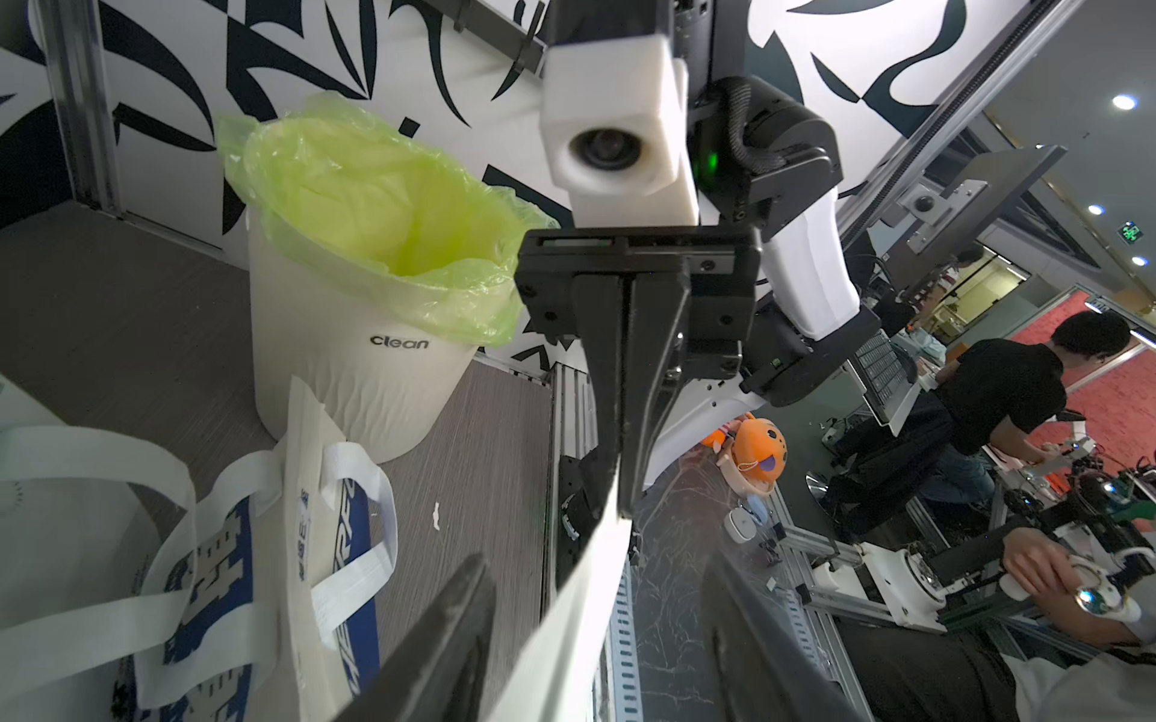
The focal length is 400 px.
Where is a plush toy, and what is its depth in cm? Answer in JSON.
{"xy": [760, 447], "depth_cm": 79.6}
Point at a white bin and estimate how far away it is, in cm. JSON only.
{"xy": [383, 372], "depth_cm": 39.4}
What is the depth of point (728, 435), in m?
0.894
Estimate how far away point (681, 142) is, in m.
0.124
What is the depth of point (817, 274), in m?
0.325
